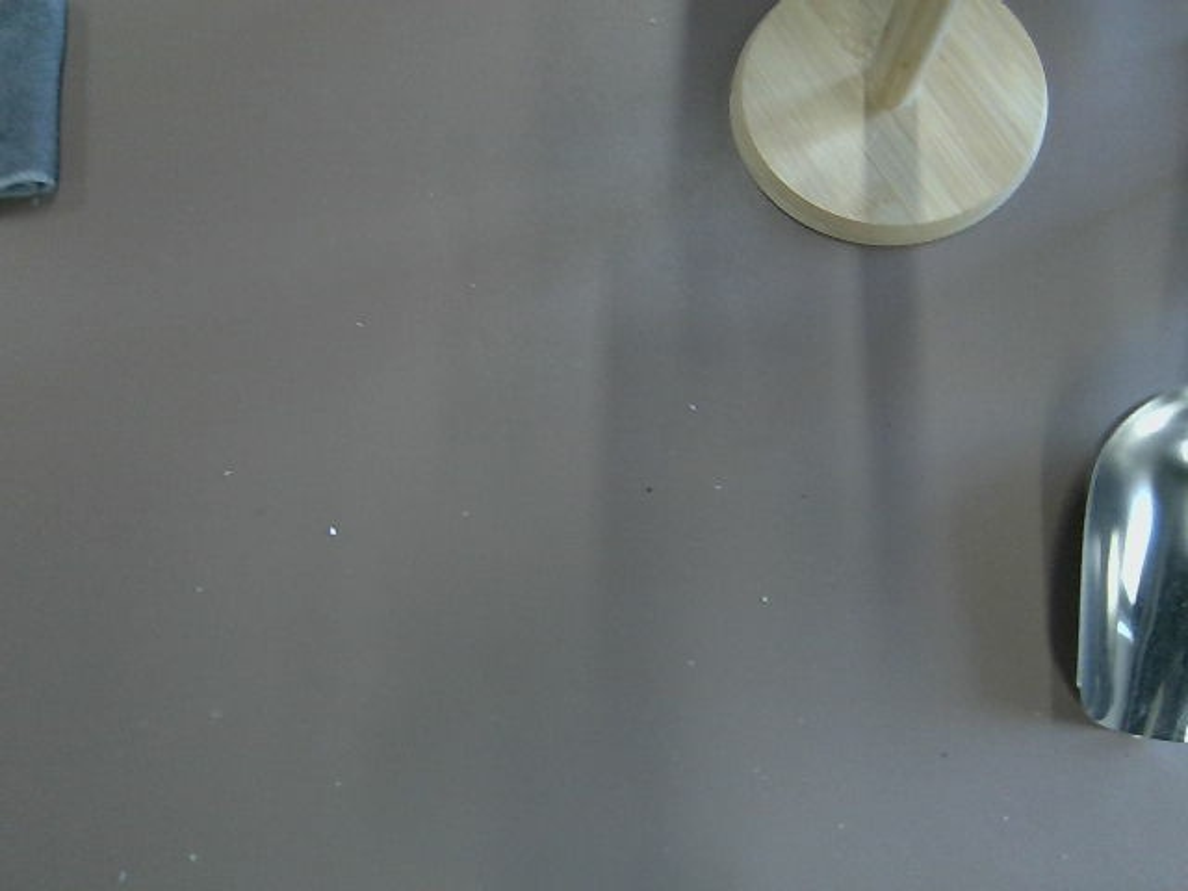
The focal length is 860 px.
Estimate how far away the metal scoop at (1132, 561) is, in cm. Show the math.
Physical span ≈ 13.0 cm
Endpoints: (1132, 413), (1132, 734)
Apparent span = 734 − 413 = 321 px
Distance from the camera = focal length × physical span ÷ apparent span = 860 × 13.0 ÷ 321 = 34.8 cm
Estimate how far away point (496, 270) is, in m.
0.422
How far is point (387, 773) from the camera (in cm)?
37.7
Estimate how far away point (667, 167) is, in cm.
42.7
